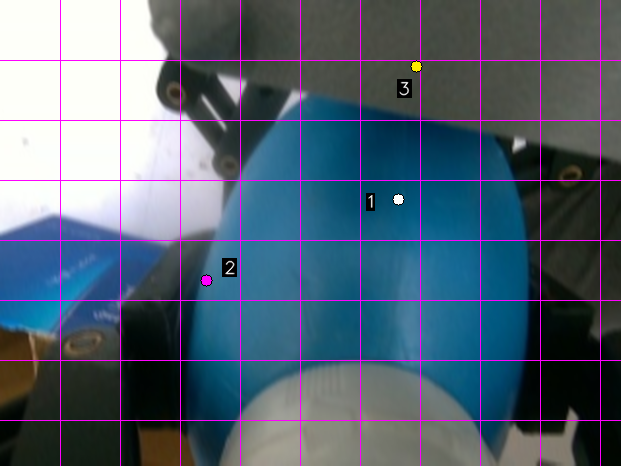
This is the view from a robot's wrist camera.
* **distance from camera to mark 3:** 4.9 centimetres
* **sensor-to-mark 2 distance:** 7.9 centimetres
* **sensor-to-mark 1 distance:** 7.1 centimetres
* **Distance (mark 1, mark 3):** 2.6 centimetres
